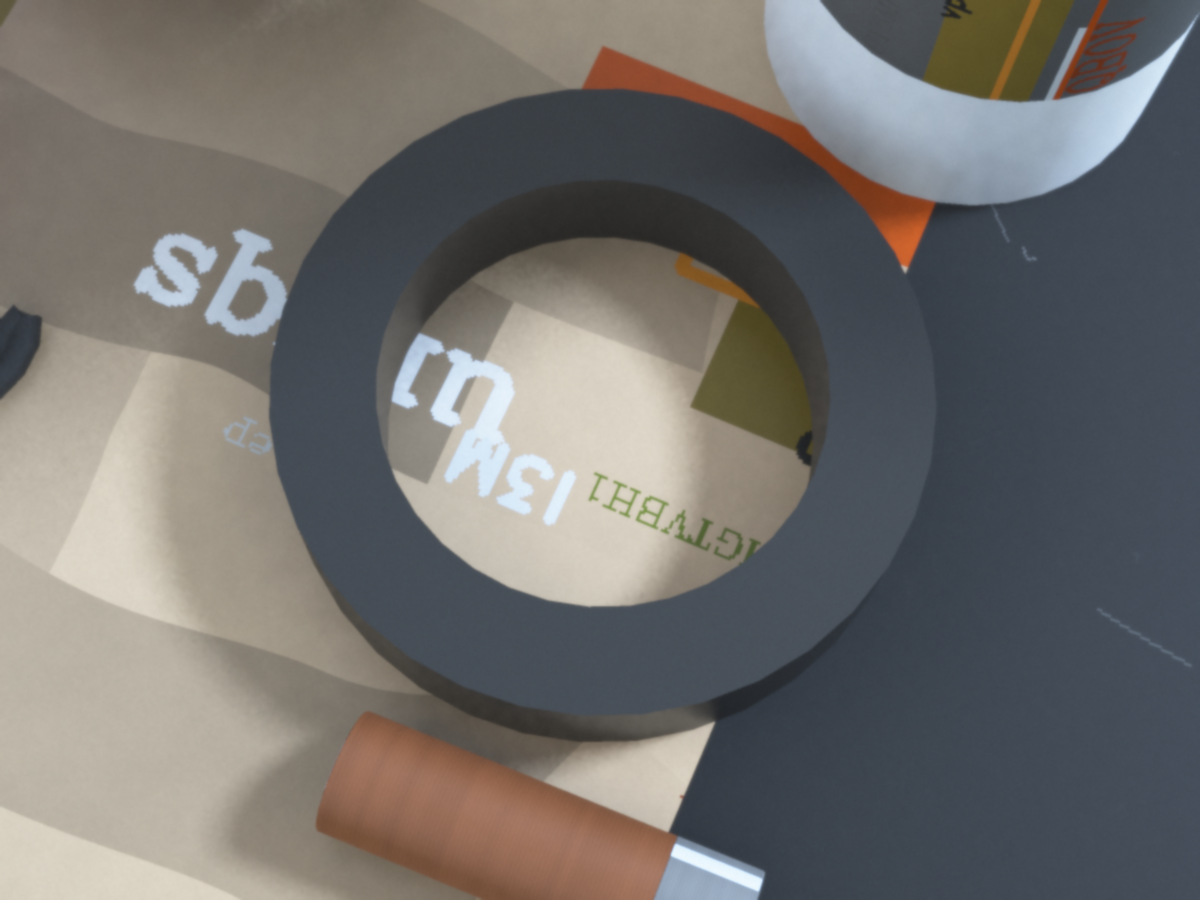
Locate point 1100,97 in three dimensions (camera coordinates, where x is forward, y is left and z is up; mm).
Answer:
(338, -85, 60)

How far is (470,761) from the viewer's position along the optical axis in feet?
1.048

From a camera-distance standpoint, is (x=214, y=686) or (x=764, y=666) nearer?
(x=764, y=666)

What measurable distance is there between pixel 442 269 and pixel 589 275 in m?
0.030

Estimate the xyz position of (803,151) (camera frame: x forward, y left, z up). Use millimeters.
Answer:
(374, -38, 56)

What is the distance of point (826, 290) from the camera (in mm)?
339

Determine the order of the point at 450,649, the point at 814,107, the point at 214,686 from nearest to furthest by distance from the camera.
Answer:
the point at 450,649 < the point at 214,686 < the point at 814,107

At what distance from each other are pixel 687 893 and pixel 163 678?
0.098 m

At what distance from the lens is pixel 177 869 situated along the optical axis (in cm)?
33.0

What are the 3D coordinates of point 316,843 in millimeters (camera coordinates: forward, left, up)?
(332, 47, -66)

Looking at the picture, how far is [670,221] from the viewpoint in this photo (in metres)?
0.356

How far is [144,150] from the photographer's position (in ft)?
1.218

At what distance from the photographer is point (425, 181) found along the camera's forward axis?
0.344 meters

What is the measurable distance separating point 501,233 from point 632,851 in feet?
0.369

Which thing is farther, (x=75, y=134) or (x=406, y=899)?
(x=75, y=134)

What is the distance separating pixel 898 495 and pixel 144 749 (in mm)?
133

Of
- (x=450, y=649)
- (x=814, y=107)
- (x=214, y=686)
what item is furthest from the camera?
(x=814, y=107)

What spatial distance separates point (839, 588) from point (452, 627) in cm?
6.3

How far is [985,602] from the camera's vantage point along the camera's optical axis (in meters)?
0.347

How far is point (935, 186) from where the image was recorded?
0.366 meters

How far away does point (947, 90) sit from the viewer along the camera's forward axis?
1.094ft

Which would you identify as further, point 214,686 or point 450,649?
point 214,686
